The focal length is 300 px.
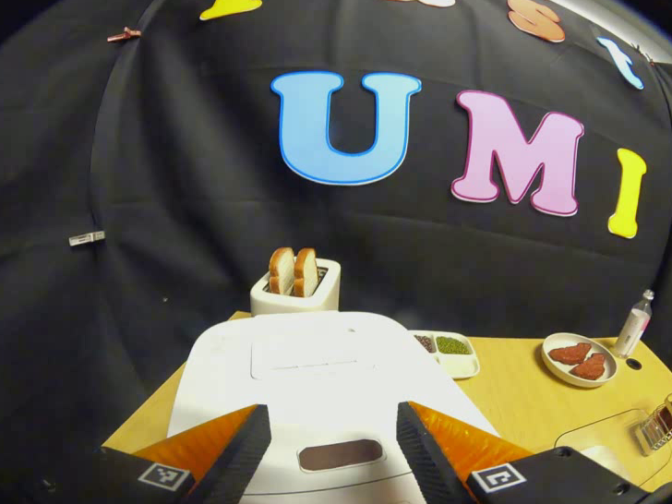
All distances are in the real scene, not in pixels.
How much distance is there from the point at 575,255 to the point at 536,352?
297mm

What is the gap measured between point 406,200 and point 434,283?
223 mm

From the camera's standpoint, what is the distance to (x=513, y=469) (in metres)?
0.057

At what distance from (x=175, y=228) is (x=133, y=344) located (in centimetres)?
42.6

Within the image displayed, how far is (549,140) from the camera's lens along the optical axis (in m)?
0.511

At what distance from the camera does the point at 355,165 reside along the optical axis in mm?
603

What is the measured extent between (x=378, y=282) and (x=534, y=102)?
0.642m

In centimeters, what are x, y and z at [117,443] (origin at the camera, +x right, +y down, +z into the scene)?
(-31.9, 30.6, 24.7)

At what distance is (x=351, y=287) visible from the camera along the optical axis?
687 mm

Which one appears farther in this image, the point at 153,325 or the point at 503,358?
the point at 153,325

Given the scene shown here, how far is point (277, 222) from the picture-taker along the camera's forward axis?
2.150 ft

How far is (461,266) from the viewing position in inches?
24.60

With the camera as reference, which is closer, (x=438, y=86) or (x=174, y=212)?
(x=438, y=86)

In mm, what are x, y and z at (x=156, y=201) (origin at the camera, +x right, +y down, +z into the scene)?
(-450, -154, 639)

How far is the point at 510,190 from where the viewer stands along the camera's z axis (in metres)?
0.565

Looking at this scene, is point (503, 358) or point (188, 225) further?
point (188, 225)

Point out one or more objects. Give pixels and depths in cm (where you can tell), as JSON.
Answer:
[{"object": "dark button", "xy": [341, 455]}, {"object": "toaster", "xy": [294, 287], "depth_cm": 45.5}, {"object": "cooker", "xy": [310, 379]}]

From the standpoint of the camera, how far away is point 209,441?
9.2 cm
